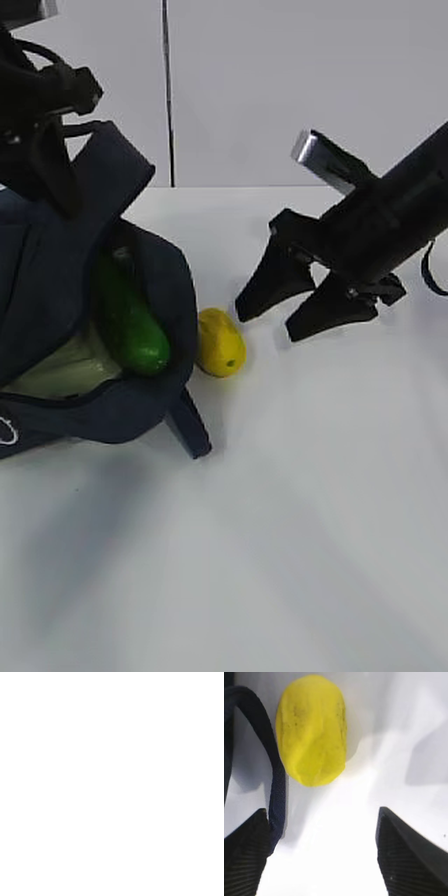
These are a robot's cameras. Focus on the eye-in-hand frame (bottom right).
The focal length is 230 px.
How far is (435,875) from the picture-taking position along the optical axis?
0.067 metres

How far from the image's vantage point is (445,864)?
0.241 ft

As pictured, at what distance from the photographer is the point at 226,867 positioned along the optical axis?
7.1 centimetres

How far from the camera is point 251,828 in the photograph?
97 millimetres

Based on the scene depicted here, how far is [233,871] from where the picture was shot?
0.253ft

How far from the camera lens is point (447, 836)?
17.8 centimetres

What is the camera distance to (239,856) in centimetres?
8.2

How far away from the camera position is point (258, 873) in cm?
10.4

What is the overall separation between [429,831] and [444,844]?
0.012m

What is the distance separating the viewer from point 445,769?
0.571 ft

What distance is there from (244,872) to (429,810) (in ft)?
0.479

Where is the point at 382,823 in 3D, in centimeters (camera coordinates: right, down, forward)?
(2.2, 1.8, 11.0)

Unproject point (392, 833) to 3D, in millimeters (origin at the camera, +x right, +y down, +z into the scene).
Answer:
(23, 21, 98)

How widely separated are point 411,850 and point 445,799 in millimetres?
110

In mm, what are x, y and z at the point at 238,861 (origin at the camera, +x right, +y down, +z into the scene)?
(-35, 28, 81)
